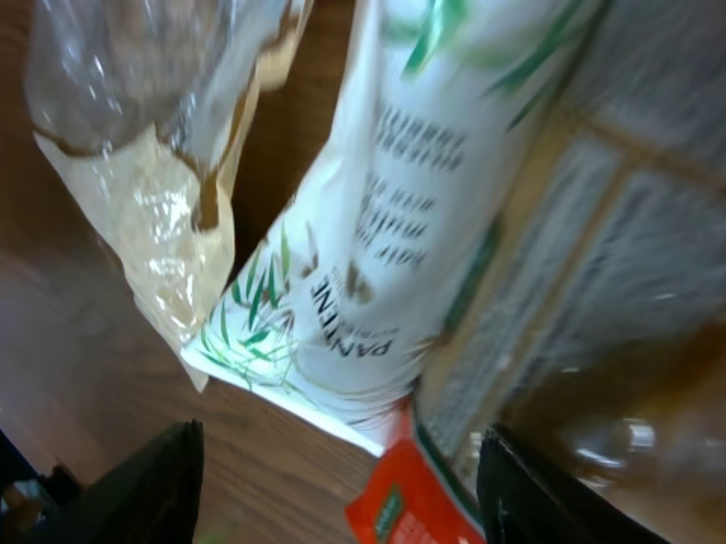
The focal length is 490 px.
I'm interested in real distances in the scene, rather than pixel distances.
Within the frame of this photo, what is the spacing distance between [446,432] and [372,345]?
1.02 inches

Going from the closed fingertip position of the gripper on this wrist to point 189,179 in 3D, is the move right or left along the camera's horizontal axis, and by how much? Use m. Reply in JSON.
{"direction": "left", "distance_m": 0.047}

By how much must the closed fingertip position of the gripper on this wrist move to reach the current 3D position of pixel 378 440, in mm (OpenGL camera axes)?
(10, -16, -52)

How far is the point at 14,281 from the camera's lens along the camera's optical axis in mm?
340

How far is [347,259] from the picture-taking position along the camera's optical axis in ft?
0.35

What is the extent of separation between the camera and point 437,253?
0.10m

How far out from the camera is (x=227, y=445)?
0.23 meters

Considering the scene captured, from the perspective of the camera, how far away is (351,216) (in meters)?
0.10

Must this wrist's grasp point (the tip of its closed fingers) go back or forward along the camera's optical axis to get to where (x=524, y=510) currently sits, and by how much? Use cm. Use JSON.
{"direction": "back", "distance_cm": 2.0}

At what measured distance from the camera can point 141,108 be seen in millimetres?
148

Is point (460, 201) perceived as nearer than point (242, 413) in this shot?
Yes

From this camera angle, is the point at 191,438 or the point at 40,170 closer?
the point at 191,438

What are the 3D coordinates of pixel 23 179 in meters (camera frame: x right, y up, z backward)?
(-0.203, 0.056, -0.281)

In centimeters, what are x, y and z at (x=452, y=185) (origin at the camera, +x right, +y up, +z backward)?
(1.6, 1.6, -9.0)

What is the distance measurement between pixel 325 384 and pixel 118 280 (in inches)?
6.57

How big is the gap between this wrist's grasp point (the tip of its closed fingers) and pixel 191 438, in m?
0.03

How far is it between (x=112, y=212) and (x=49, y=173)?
12.8cm

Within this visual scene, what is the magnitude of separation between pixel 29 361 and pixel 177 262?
29.8 cm

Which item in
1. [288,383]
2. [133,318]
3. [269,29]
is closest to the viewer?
[269,29]

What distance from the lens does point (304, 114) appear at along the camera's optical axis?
0.481 ft

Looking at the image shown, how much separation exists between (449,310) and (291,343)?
4.3cm

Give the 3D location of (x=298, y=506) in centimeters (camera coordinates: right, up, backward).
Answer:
(-2.8, -10.1, -20.8)

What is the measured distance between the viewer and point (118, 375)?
27.8 centimetres

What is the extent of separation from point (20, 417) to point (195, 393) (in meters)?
0.32

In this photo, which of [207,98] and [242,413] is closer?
[207,98]

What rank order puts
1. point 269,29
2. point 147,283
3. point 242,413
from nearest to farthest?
point 269,29, point 147,283, point 242,413

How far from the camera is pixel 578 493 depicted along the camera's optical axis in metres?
0.07
